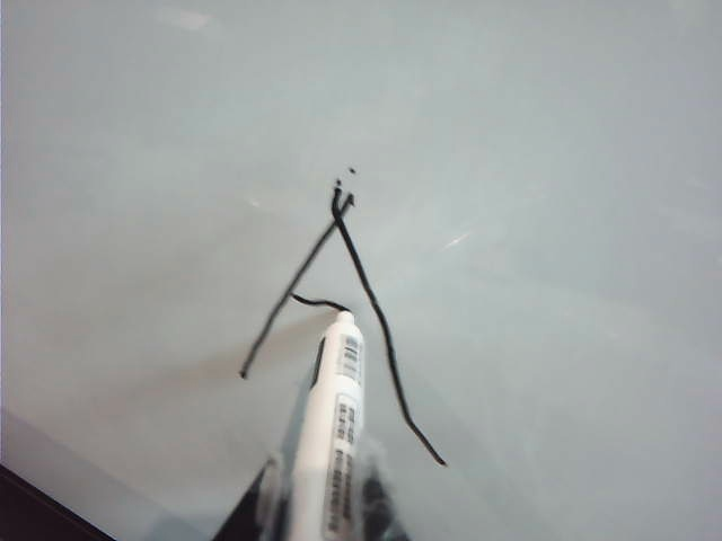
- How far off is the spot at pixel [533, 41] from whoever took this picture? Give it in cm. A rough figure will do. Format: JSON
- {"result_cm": 14}
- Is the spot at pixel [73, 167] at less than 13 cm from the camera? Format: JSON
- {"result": false}
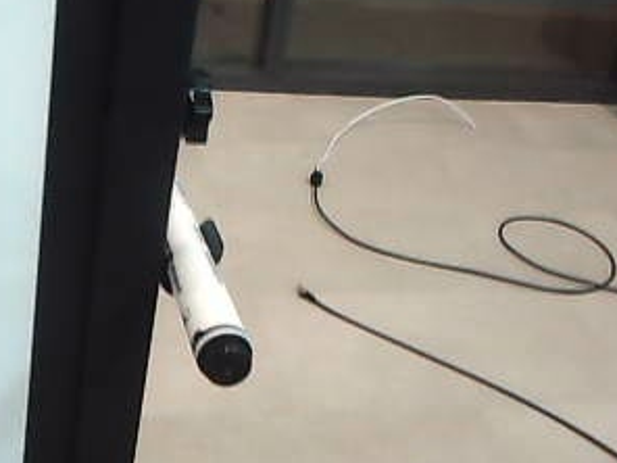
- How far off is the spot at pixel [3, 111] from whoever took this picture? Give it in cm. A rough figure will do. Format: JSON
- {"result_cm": 26}
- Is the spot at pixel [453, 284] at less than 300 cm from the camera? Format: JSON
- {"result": true}
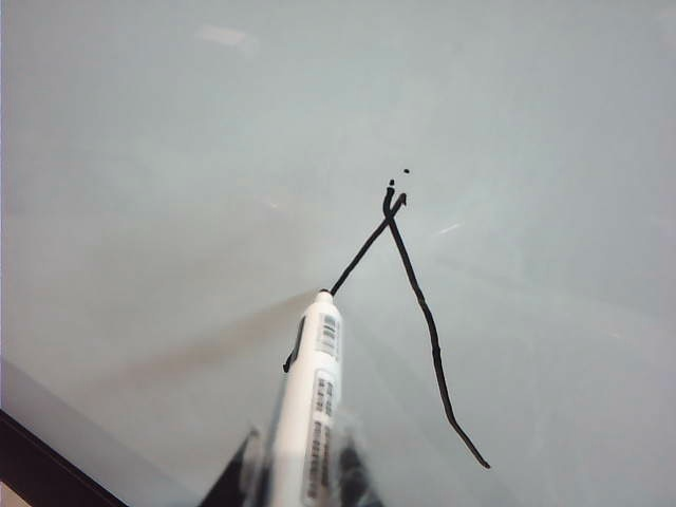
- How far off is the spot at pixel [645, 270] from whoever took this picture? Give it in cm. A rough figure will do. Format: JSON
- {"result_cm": 15}
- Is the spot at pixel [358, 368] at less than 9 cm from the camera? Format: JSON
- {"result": false}
